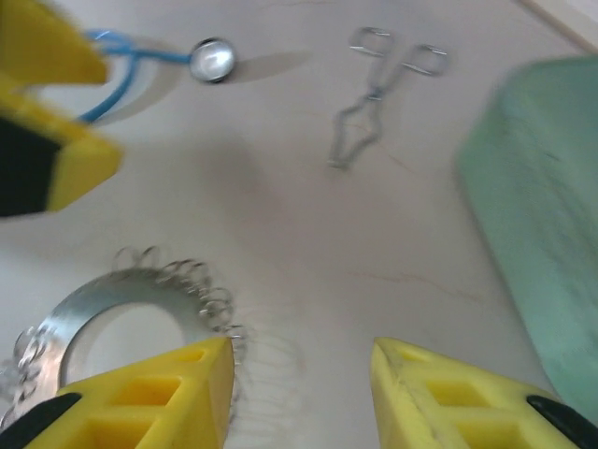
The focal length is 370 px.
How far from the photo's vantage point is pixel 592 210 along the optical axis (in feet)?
0.715

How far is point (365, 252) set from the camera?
0.975 feet

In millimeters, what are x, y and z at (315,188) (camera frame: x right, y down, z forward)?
(16, -32, 325)

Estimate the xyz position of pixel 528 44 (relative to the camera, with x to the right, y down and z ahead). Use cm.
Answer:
(27.4, -21.3, 43.0)

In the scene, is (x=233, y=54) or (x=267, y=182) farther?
(x=233, y=54)

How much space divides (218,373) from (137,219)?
0.257m

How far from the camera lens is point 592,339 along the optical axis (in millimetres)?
210

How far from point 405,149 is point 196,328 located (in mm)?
244

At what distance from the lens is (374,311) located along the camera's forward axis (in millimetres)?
275

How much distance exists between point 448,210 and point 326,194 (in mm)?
106

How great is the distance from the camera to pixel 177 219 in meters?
0.307

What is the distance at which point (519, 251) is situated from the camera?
26.1 cm

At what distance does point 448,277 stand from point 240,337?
16.7 cm

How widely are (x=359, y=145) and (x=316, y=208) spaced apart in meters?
0.082

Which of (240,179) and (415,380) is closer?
(415,380)

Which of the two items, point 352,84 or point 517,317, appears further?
point 352,84

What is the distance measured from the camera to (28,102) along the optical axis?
139 mm

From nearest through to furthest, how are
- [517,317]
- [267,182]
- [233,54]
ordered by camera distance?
[517,317], [267,182], [233,54]

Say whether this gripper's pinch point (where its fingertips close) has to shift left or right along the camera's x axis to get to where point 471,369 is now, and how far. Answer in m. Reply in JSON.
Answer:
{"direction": "right", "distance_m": 0.033}

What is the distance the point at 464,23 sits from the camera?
1.462 ft

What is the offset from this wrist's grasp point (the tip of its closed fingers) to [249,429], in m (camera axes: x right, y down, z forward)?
(-0.032, 0.099, 0.142)

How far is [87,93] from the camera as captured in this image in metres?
0.374

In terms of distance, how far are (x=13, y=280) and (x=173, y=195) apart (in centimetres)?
13.5

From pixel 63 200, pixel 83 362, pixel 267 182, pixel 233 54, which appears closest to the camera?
pixel 63 200

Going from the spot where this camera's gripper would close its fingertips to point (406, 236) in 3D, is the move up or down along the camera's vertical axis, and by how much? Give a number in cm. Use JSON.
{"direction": "up", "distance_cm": 2.4}

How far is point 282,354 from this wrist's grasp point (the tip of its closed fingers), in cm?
17.4

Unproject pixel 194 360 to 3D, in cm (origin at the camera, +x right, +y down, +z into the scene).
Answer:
(-2.2, 2.9, 7.8)
